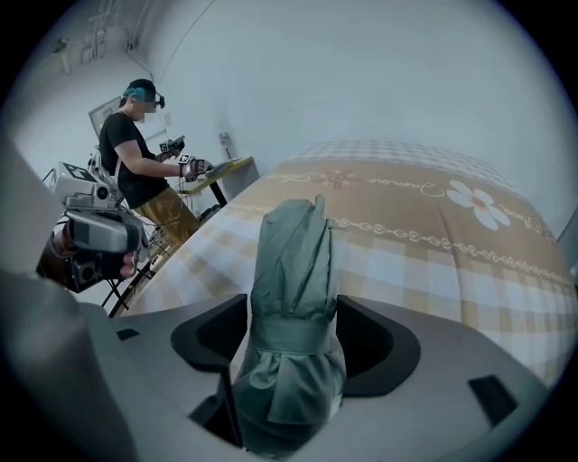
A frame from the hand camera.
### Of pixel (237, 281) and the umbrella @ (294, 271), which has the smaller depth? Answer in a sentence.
The umbrella @ (294, 271) is nearer.

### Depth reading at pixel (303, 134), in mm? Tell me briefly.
Roughly 776 mm.

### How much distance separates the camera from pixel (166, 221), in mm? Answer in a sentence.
I'd say 793 mm.

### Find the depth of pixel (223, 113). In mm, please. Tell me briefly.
904 mm, roughly.

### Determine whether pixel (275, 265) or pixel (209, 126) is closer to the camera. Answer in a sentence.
Pixel (275, 265) is nearer.

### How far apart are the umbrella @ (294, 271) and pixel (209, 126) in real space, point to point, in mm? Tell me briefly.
roughly 1653 mm

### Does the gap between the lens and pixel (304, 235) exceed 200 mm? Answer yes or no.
no

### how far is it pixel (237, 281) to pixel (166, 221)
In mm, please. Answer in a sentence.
It comes to 1023 mm.

